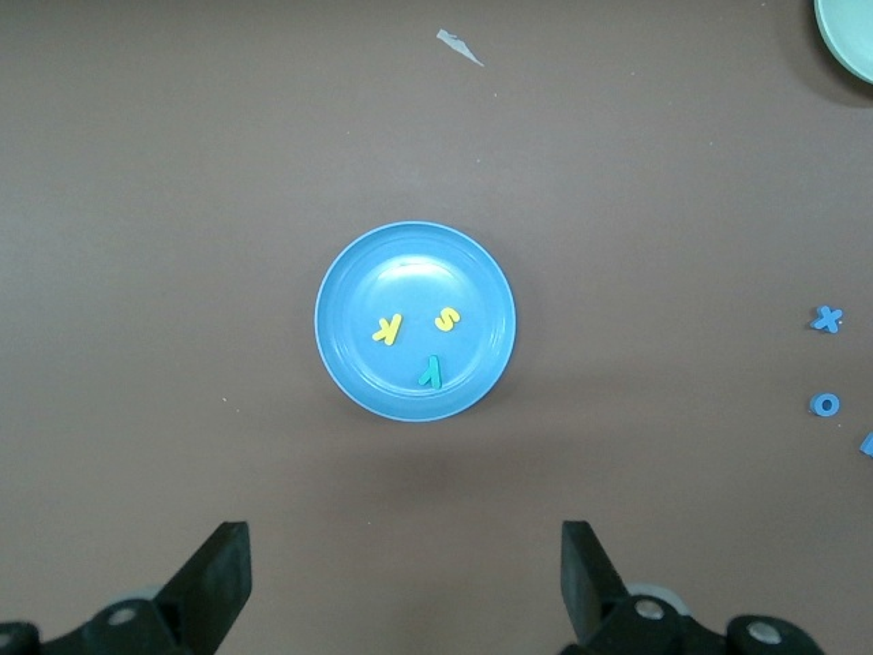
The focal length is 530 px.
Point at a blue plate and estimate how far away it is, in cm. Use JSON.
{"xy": [413, 306], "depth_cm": 53.4}
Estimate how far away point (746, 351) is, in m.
0.540
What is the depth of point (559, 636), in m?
0.572
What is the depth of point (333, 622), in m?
0.577
